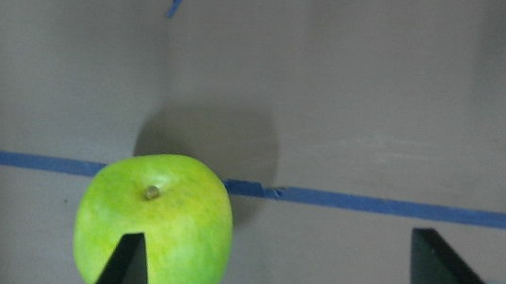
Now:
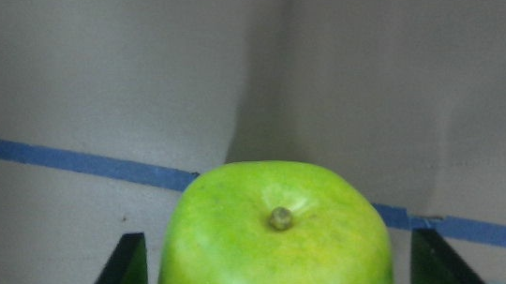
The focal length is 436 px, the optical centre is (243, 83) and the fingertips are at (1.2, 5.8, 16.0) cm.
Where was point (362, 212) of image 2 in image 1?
[204, 186]
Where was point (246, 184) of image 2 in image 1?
[132, 171]
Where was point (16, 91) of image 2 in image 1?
out of view
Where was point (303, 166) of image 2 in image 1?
[175, 157]
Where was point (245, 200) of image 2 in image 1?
[128, 181]
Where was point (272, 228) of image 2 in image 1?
[144, 198]
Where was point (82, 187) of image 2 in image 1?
[34, 179]
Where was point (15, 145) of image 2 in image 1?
out of view
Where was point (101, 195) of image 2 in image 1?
[48, 184]
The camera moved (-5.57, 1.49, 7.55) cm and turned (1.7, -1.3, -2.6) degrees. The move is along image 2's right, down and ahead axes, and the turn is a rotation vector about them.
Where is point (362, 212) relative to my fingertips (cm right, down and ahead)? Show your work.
Match in image 1: (204, 186)
Lens distortion: small
Without the rotation = (204, 186) rotated by (-1.7, 1.3, 2.6) degrees = (209, 198)
Shift in x = 209 - 362 = -153 px
Pixels from centre = 209 - 243 = -34 px
Depth = (focal length * move right - pixels from centre * move ahead) / shift = (436 * (-5.57) - (-34) * 7.55) / (-153) = (-2428.52 - (-256.7)) / (-153) = -2171.82 / (-153) = 14.2 cm
Right of the camera = (x - centre x) * depth / focal length = (362 - 243) * 14.2 / 436 = 3.9 cm
Down from the camera = (y - centre y) * depth / focal length = (212 - 83) * 14.2 / 436 = 4.2 cm
Offset = (right, down, depth) - fingertips = (3.9, 4.2, 14.2) - (1.2, 5.8, 16.0) = (2.7, -1.6, -1.8) cm
Would the fingertips close on that exact spot? maybe
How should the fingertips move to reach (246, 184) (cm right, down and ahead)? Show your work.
Match in image 1: (132, 171)
Lens distortion: small
Without the rotation = (132, 171) rotated by (-1.7, 1.3, 2.6) degrees = (138, 179)
Shift in x = 138 - 246 = -108 px
Pixels from centre = 138 - 243 = -105 px
Depth = (focal length * move right - pixels from centre * move ahead) / shift = (436 * (-5.57) - (-105) * 7.55) / (-108) = (-2428.52 - (-792.75)) / (-108) = -1635.77 / (-108) = 15.1 cm
Right of the camera = (x - centre x) * depth / focal length = (246 - 243) * 15.1 / 436 = 0.1 cm
Down from the camera = (y - centre y) * depth / focal length = (184 - 83) * 15.1 / 436 = 3.5 cm
Offset = (right, down, depth) - fingertips = (0.1, 3.5, 15.1) - (1.2, 5.8, 16.0) = (-1.1, -2.3, -0.9) cm
Would the fingertips close on that exact spot? no
